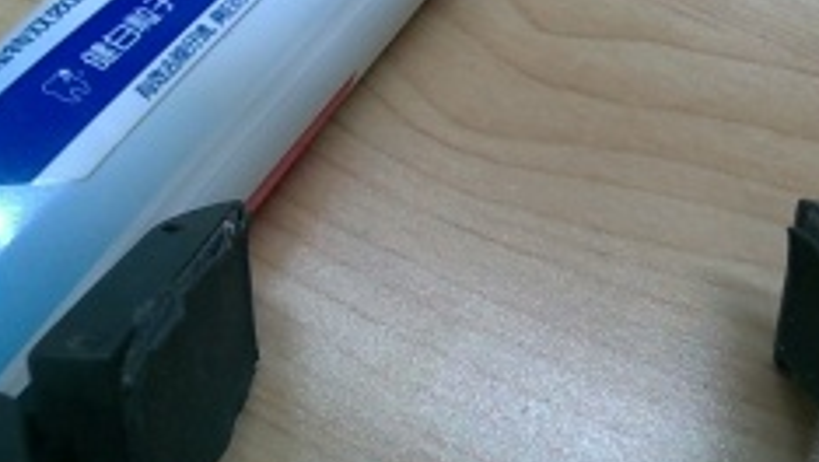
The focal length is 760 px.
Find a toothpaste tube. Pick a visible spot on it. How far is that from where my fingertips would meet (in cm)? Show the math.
Where the fingertips would meet: at (510, 250), depth ≈ 11.2 cm
Toothpaste tube: at (134, 113), depth ≈ 9.2 cm
Ahead = object depth − fingertip depth = 9.2 − 11.2 = -2.0 cm
Right of the fingertips ≈ -4.7 cm
Down from the fingertips ≈ -1.8 cm
Distance = √(ahead² + right² + down²) = √((-2.0)² + (-4.7)² + (-1.8)²) = 5.4 cm
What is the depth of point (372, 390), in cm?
10.4
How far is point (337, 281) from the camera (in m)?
0.11
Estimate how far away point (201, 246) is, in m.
0.08
